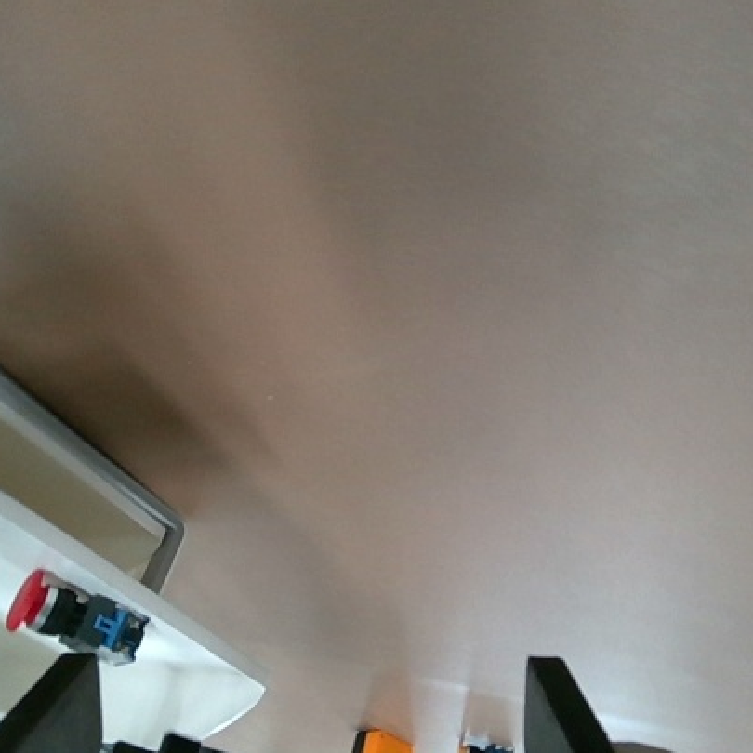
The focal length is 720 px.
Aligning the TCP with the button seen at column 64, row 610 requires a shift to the left.
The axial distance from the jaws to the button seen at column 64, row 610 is 26.9 centimetres.
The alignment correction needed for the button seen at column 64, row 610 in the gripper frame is 17.0 centimetres left and 7.7 centimetres down.
